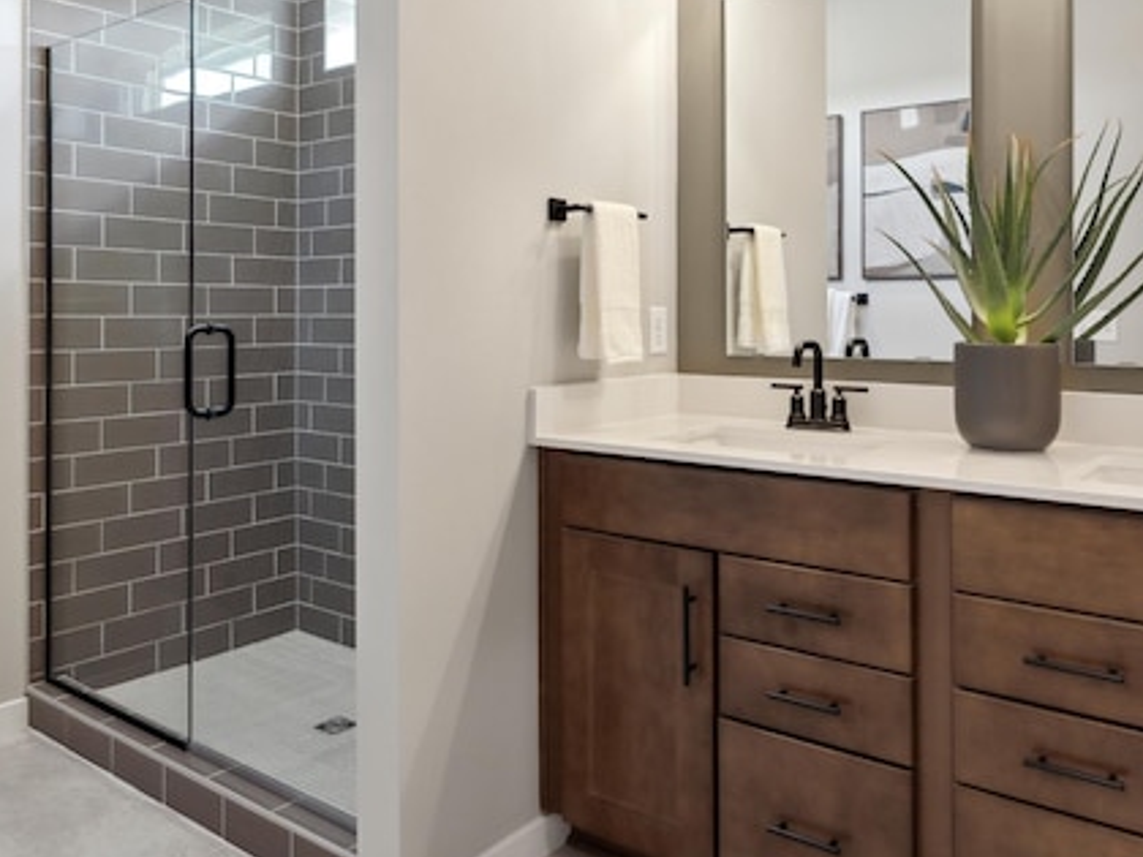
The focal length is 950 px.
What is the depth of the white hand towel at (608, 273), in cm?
213.3
